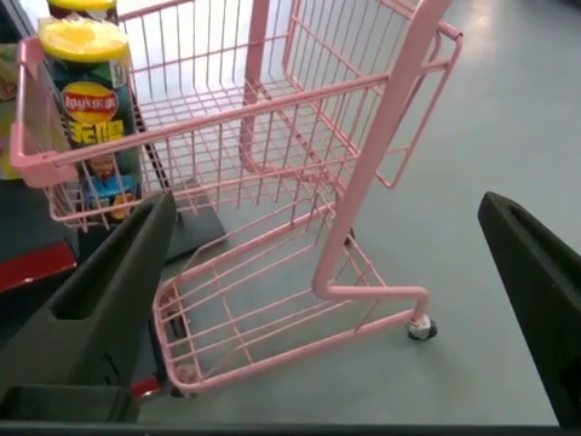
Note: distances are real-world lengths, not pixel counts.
Going straight from point column 338, row 311 to point column 400, row 200 covers 49.2 centimeters.
From the viewpoint of this photo, point column 338, row 311 is 105.4 centimeters away.
The estimated depth of point column 210, row 246 from the camera is 115.7 centimeters.
